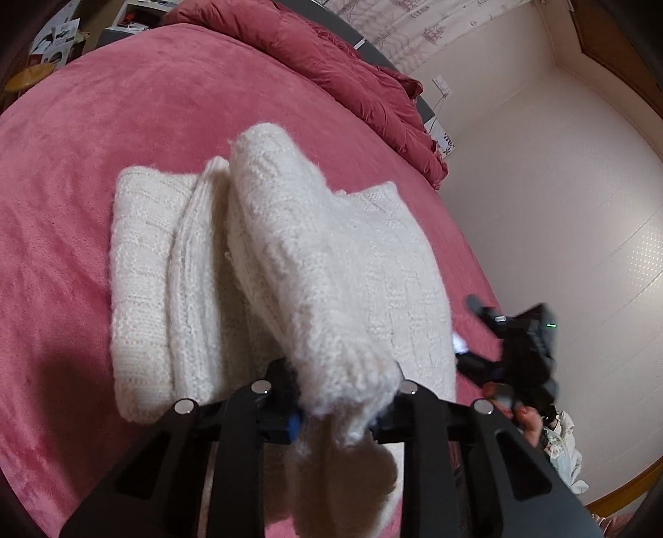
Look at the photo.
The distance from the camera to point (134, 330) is 8.2 centimetres.
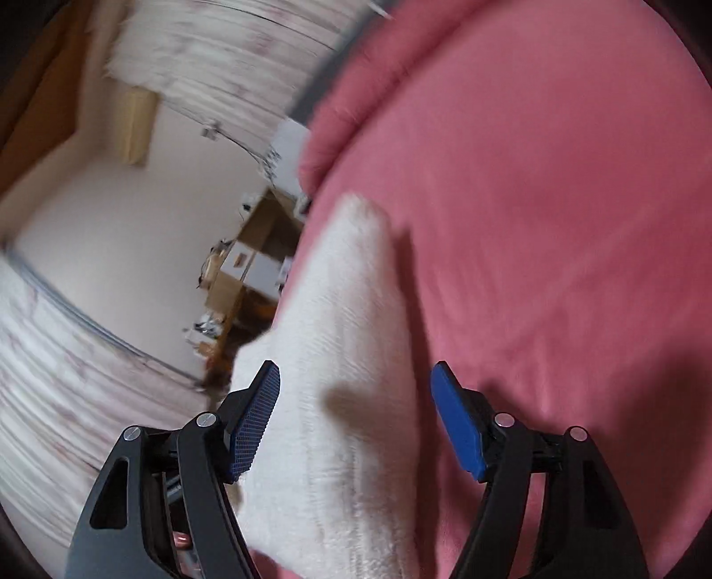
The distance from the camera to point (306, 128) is 157.5 centimetres.
